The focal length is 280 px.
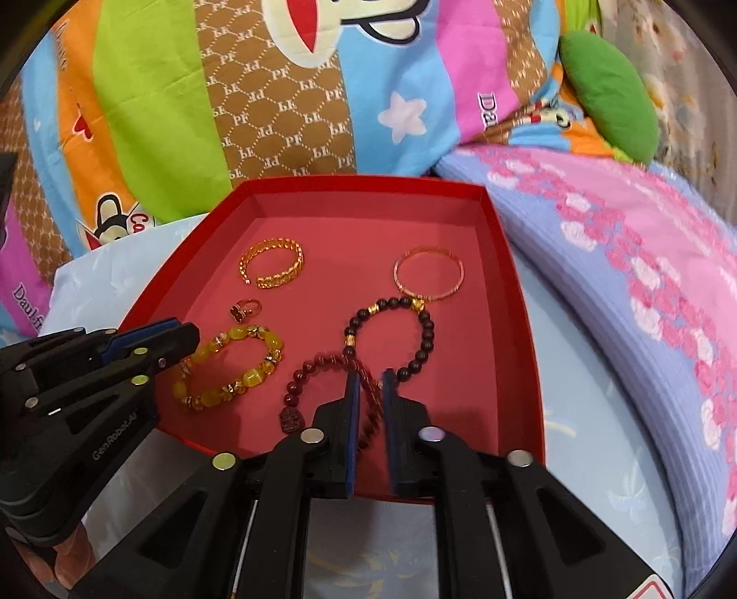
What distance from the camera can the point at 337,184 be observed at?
24.9 centimetres

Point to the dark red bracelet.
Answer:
(323, 387)

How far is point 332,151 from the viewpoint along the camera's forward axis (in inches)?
10.41

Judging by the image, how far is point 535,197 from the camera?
0.754 ft

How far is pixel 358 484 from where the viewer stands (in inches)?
4.87

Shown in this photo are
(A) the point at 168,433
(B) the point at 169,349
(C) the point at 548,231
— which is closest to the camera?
(A) the point at 168,433

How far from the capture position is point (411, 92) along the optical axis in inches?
9.67

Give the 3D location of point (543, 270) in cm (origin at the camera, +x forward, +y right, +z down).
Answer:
(19.9, 14.0, -3.2)

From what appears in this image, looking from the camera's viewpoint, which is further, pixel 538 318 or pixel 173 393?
pixel 538 318

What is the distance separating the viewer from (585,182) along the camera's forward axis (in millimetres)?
263

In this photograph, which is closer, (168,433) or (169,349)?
(168,433)

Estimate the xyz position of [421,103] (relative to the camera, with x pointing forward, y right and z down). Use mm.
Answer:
(256, 58, -232)

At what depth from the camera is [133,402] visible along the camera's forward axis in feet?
0.231

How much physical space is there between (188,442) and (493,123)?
434 millimetres

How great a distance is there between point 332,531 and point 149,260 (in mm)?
331

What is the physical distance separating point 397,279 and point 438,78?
25.6 centimetres

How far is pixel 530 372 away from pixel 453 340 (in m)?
0.070

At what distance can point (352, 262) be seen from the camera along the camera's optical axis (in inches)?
9.14

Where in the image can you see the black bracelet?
(392, 337)
